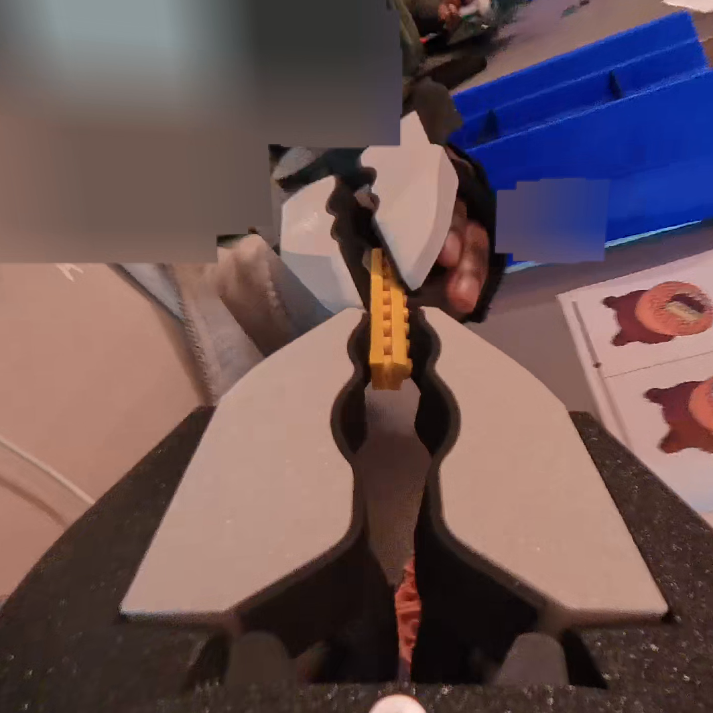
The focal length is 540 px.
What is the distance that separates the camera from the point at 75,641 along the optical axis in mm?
63

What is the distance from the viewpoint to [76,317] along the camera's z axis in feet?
0.730

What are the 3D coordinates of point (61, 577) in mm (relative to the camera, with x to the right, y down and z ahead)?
(-36, 27, 70)

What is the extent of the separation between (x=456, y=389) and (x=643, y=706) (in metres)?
0.055

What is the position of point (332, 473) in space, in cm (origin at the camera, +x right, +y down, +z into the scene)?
(-0.3, 1.8, 8.2)

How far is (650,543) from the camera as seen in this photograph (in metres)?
0.068

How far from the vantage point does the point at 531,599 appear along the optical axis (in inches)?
2.46

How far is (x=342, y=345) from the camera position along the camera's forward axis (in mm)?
111

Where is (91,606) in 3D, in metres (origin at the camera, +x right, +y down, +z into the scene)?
(-0.031, 0.030, 0.066)

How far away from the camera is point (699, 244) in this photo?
357mm

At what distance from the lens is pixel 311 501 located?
0.077 metres

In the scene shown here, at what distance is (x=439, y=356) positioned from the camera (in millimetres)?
107

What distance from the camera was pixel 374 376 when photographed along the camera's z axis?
124 mm
